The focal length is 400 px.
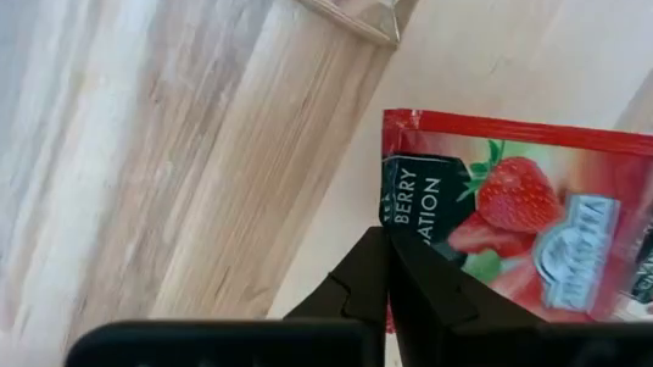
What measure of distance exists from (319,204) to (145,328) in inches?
4.50

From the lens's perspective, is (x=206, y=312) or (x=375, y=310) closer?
(x=375, y=310)

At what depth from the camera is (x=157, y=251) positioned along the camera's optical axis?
15.8 cm

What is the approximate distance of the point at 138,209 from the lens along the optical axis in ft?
0.50

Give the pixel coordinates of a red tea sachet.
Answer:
(522, 234)

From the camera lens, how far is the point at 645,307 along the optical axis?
151mm

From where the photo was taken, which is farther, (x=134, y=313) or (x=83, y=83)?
(x=134, y=313)

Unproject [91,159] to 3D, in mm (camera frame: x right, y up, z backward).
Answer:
(-84, 9, -146)

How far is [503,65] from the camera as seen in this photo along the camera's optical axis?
5.29 inches

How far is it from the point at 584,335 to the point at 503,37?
0.406 ft

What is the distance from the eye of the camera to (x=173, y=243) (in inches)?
6.16

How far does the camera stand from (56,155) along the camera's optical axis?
146mm

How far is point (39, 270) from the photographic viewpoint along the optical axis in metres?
0.16

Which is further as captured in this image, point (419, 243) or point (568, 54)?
point (568, 54)

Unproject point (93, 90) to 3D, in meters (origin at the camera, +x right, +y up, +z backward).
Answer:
(-0.079, 0.032, -0.139)

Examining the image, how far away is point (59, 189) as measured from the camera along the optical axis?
0.492ft

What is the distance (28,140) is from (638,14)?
0.717ft

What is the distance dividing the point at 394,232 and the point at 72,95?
119 mm
